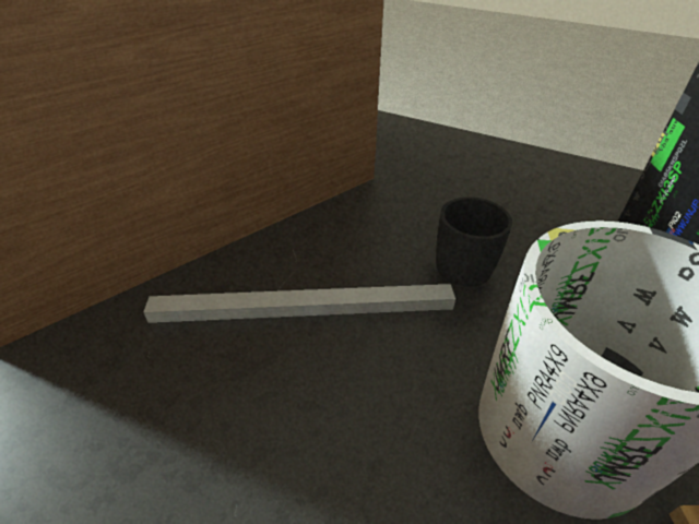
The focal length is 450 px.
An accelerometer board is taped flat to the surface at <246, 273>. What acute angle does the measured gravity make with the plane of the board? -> 90 deg.
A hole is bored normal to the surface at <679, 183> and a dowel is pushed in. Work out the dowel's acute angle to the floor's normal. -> 90 deg.
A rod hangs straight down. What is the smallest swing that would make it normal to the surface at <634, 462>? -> 89 deg.
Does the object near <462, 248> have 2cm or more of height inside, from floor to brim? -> Yes.
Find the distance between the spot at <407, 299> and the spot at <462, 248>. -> 5cm.
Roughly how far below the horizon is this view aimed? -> 42 deg.
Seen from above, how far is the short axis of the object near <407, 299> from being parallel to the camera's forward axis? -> 4 deg.
